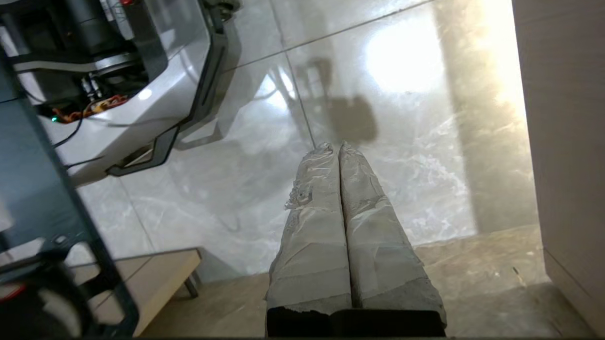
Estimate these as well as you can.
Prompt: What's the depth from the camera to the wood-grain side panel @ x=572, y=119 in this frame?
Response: 15.1 inches.

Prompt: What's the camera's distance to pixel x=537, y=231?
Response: 29.2 inches.

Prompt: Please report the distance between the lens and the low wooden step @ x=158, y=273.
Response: 34.3 inches.

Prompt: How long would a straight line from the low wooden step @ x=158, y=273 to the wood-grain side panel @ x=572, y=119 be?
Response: 37.0 inches.

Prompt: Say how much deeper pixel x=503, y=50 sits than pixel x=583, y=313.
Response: 7.9 inches.

